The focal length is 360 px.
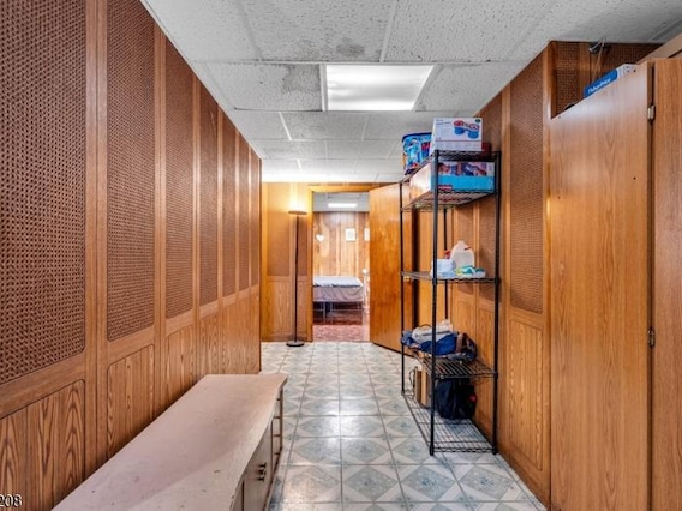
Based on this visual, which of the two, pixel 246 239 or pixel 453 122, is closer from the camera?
pixel 453 122

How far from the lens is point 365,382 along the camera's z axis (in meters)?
4.08

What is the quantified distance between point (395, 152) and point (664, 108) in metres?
3.25

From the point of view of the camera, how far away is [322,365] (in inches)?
185

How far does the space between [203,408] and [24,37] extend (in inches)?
66.2

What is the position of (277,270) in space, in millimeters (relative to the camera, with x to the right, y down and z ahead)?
(-1079, 256, 6093)

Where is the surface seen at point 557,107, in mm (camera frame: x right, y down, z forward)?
(1263, -865, 2080)

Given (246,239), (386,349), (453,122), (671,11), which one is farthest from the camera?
(386,349)

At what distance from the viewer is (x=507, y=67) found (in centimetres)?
237

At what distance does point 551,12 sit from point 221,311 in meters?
2.83

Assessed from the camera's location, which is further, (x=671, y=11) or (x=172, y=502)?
(x=671, y=11)

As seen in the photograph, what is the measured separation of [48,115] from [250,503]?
64.7 inches

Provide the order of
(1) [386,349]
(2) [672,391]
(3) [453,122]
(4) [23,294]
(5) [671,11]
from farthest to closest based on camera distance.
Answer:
(1) [386,349]
(3) [453,122]
(5) [671,11]
(2) [672,391]
(4) [23,294]

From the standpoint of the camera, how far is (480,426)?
296 centimetres

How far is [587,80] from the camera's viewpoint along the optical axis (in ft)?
6.90

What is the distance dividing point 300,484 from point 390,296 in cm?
340

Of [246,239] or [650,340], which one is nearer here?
[650,340]

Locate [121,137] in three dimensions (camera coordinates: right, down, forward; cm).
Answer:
(-93, -50, 152)

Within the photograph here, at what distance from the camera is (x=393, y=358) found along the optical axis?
504cm

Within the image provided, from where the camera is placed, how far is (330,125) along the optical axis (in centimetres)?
350

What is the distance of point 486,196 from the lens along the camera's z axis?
9.46 ft

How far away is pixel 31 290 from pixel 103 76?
0.87 meters

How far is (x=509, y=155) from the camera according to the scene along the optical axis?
2551 millimetres
